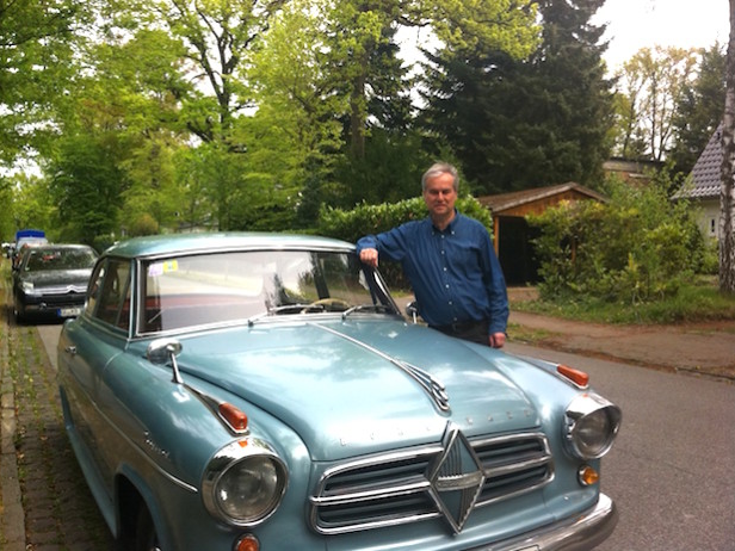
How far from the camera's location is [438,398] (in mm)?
2480

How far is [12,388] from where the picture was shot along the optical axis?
7117mm

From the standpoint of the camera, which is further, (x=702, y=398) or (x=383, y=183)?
(x=383, y=183)

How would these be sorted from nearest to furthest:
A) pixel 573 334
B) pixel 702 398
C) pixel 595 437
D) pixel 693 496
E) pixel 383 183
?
1. pixel 595 437
2. pixel 693 496
3. pixel 702 398
4. pixel 573 334
5. pixel 383 183

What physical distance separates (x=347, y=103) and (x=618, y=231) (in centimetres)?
1704

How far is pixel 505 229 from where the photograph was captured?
2337cm

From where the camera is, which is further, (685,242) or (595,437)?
(685,242)

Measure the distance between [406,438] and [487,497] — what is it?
470 mm

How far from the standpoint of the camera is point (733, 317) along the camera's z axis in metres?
11.5

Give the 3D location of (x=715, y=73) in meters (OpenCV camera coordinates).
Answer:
(19.94, -11.59, 35.81)

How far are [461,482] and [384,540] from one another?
13.8 inches

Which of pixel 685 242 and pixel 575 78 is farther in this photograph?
pixel 575 78

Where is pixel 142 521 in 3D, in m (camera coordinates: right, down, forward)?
(-0.94, 1.03, 2.62)

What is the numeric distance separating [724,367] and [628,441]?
146 inches

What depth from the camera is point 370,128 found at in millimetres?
31875

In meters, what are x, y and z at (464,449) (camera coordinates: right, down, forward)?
(0.37, 0.66, 2.36)

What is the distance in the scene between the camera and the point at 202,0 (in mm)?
28375

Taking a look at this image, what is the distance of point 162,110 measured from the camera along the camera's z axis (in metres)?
30.0

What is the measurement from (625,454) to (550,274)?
1083 cm

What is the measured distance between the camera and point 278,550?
211cm

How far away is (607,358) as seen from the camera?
9133 mm

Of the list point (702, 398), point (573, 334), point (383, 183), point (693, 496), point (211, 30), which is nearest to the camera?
point (693, 496)

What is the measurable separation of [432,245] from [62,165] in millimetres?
34357
